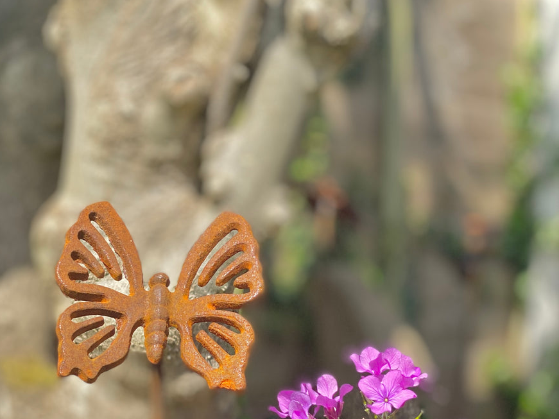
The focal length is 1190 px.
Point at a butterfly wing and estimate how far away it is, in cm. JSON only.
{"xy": [97, 298], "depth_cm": 56.4}
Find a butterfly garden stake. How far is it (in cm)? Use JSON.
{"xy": [157, 310], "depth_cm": 55.7}
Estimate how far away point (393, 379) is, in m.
0.538
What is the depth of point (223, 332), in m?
0.550
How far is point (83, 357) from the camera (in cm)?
55.5
